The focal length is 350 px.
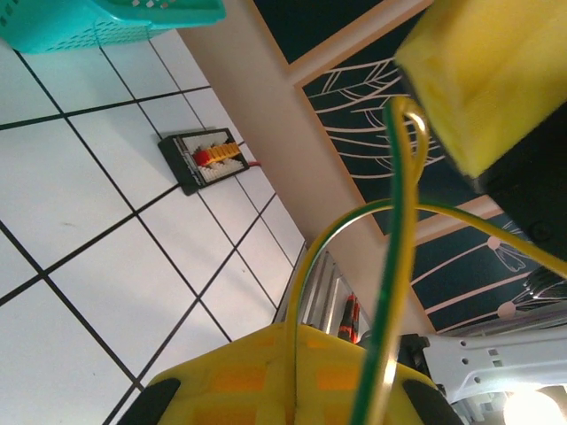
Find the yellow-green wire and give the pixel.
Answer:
(394, 221)

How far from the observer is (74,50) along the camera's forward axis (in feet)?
1.09

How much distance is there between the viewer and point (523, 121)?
0.08 m

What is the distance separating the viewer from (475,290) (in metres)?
0.66

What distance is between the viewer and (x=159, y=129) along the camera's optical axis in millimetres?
395

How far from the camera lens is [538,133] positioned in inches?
3.63

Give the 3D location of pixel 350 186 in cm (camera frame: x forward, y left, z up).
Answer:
(63.3, -12.4, 5.1)

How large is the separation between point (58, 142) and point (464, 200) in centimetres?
58.5

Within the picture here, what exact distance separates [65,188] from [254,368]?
260 mm

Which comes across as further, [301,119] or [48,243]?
[301,119]

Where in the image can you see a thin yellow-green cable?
(390, 266)

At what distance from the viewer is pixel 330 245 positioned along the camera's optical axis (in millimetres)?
689

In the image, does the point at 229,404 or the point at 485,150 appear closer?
the point at 229,404

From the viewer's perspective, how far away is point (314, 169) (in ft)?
2.08

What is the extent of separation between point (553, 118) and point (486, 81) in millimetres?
39

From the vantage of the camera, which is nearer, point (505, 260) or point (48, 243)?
point (48, 243)

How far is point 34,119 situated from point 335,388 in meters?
0.31

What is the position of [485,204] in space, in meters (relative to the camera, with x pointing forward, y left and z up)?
(0.588, -0.345, 0.018)

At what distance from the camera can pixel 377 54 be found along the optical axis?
54.1 centimetres
